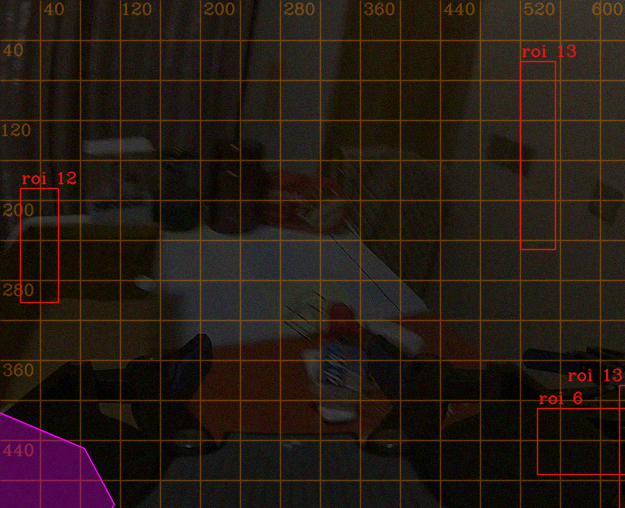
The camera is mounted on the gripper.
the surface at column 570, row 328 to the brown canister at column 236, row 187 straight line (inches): 36.7
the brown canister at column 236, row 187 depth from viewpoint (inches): 26.6
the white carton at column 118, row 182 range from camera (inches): 21.9
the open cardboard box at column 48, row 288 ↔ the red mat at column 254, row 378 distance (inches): 13.6
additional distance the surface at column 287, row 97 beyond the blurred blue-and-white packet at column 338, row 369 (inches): 25.5
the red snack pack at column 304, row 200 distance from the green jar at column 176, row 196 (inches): 11.2
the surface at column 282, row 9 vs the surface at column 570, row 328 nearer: surface at column 570, row 328
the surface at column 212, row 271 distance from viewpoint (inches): 22.9
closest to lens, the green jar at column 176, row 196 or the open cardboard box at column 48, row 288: open cardboard box
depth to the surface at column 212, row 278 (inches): 22.2
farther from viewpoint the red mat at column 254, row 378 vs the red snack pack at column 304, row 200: red snack pack
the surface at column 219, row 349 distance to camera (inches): 16.8
